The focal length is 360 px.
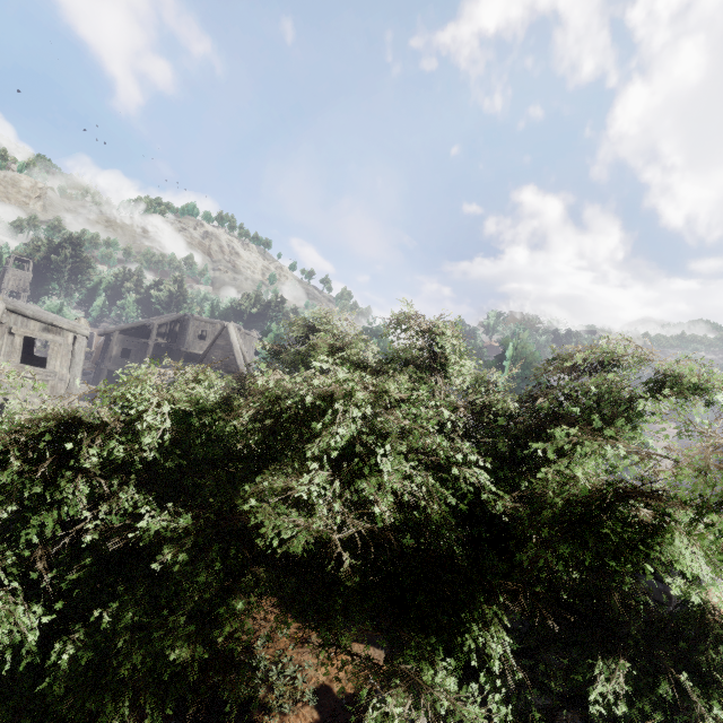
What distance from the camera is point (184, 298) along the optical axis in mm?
67750

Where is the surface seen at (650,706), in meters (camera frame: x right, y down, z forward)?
(3.49, 4.18, 4.38)

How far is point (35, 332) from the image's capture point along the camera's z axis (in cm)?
1204

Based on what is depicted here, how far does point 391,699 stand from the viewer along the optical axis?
3.48m

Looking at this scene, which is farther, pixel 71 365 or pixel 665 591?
pixel 71 365

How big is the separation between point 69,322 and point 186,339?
62.3 feet

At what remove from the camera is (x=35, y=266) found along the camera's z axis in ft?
242

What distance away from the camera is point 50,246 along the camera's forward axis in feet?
244

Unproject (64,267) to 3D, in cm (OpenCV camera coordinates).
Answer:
(-5737, -1825, 6994)

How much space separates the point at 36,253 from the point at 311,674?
96173 mm

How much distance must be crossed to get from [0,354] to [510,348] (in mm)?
25968

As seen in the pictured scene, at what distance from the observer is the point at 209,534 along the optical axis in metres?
4.30

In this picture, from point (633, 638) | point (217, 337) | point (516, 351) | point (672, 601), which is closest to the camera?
point (633, 638)

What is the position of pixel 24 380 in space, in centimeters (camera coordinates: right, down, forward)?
(-386, 21, 414)

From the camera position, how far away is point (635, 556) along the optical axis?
330 centimetres

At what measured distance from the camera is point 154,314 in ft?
227

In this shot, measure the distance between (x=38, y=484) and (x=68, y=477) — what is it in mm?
259

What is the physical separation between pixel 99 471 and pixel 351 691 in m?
7.82

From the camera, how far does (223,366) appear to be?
21859 mm

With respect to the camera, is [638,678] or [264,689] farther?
[264,689]

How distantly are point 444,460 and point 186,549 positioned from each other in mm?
3170

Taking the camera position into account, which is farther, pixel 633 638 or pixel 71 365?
pixel 71 365

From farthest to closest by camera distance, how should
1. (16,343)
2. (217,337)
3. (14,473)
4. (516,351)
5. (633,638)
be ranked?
(516,351) > (217,337) > (16,343) > (633,638) > (14,473)
